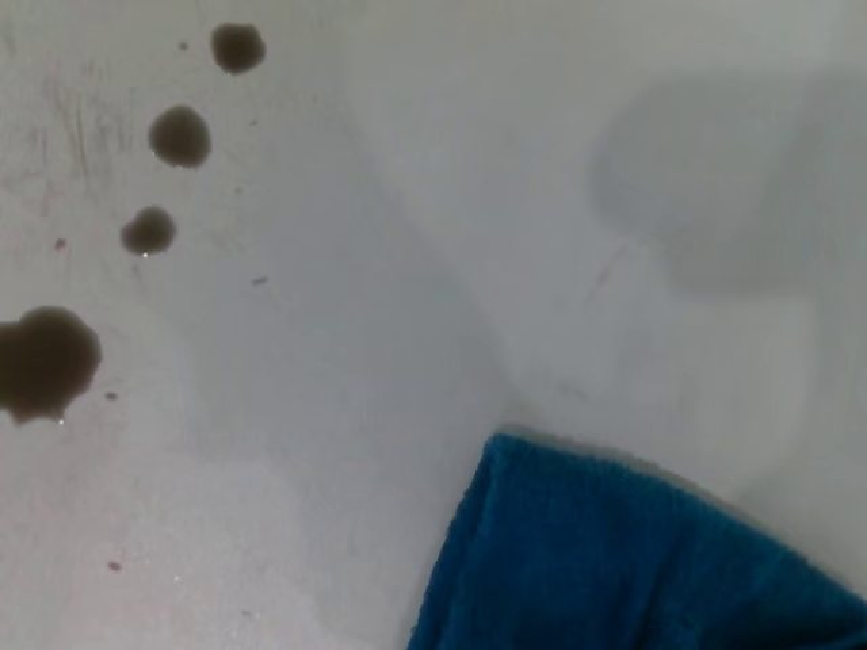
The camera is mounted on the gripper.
Q1. At what distance from the camera does the droplets appear in cm? A rough figure will do. Just the number.
A1. 20

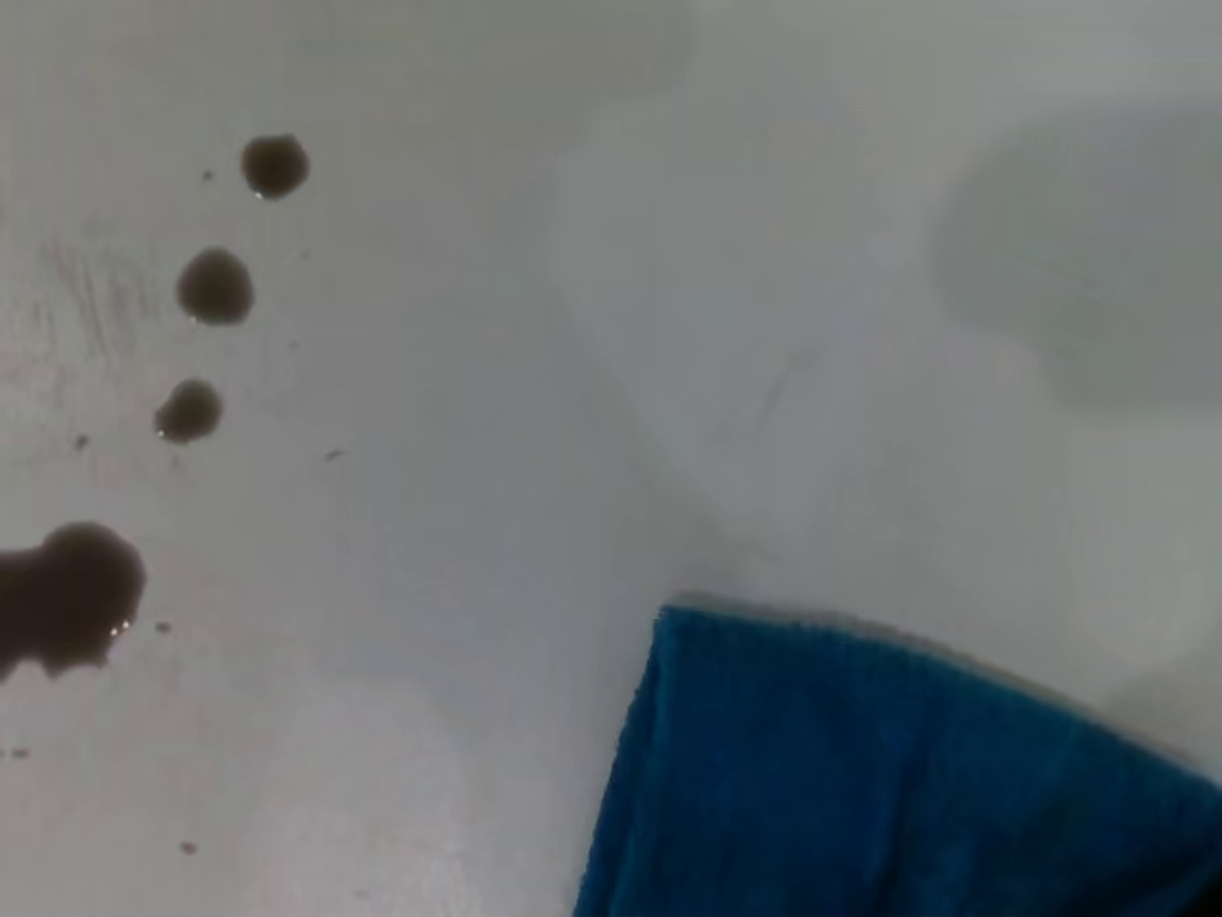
Q2. At what distance from the camera does the droplets appear in cm? A rough figure will do. Just the number.
A2. 22

